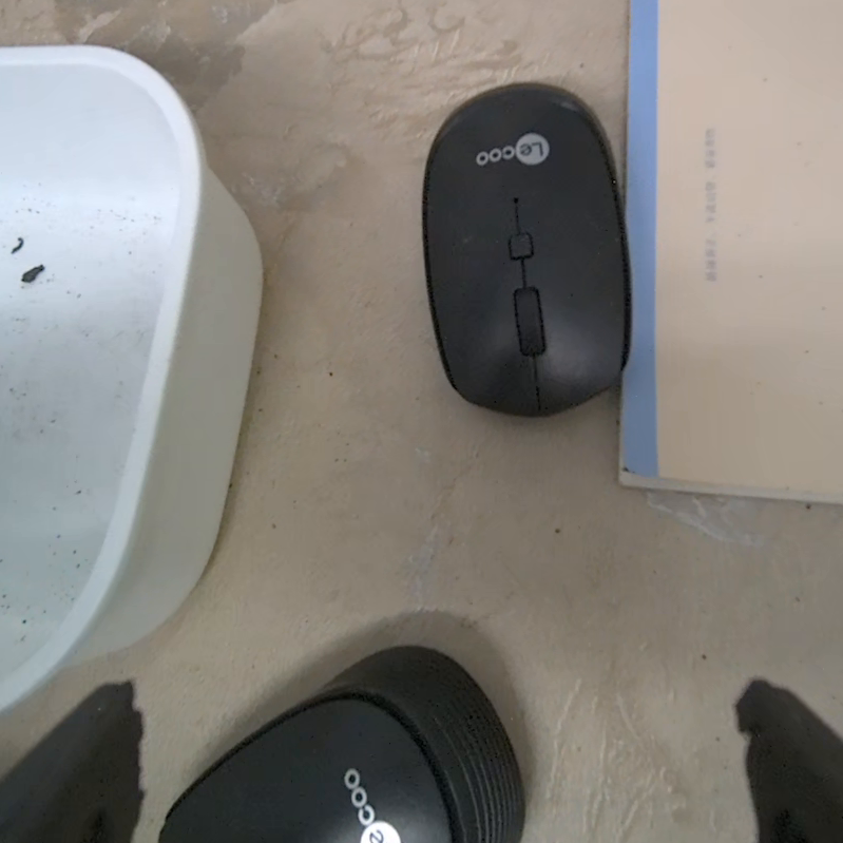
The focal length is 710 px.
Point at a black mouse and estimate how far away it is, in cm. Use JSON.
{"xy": [525, 236], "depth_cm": 19.8}
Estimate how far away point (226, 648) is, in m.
0.214
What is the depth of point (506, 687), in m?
0.194
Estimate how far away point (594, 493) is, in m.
0.203
